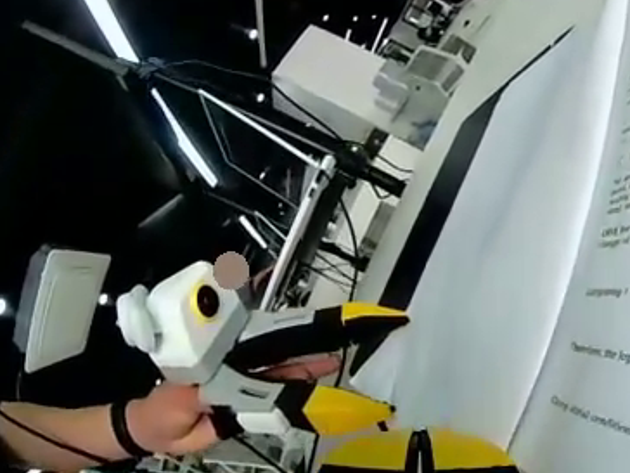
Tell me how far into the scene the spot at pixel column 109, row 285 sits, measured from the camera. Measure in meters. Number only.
3.31
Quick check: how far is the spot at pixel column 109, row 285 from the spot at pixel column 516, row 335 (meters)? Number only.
3.91
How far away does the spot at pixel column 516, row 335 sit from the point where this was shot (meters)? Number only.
0.11
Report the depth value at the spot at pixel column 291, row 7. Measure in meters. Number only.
4.08
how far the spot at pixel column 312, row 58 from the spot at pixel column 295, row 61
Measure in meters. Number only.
0.23
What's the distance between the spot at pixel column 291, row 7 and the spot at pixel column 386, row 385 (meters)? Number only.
4.93
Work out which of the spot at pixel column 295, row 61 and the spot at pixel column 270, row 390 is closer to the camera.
spot at pixel column 270, row 390
